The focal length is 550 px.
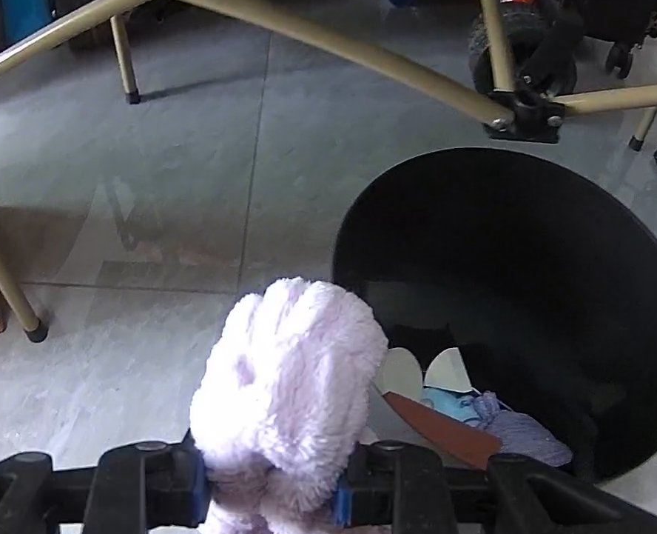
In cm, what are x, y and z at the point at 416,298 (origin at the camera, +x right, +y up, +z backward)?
(7.3, -2.6, -45.6)

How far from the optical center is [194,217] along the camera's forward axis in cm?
66.5

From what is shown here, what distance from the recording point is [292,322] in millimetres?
127

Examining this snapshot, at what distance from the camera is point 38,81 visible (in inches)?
33.10

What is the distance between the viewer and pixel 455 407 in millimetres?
498

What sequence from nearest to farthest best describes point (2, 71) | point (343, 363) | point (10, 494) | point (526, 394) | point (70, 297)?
point (10, 494) → point (343, 363) → point (2, 71) → point (526, 394) → point (70, 297)

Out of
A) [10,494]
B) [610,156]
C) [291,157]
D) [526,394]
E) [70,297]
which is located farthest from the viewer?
[610,156]

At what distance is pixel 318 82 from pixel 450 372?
21.23 inches

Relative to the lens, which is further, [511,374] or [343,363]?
[511,374]

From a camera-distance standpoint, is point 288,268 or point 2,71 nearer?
point 2,71

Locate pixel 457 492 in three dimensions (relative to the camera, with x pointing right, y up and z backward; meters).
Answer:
(0.023, -0.039, -0.090)

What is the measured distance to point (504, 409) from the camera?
0.496 m

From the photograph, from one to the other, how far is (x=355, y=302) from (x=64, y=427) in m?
0.464

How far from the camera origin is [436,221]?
0.384 metres

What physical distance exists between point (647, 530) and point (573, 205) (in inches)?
12.70

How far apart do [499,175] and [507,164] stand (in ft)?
0.035

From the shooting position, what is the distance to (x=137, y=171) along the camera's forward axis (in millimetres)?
710

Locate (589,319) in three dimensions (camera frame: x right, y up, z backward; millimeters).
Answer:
(197, -37, -381)

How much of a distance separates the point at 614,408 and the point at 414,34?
0.838 metres

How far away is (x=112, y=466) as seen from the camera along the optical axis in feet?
0.285

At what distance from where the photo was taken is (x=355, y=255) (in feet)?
1.089

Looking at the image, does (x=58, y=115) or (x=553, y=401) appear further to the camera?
(x=58, y=115)

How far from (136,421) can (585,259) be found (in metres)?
0.424
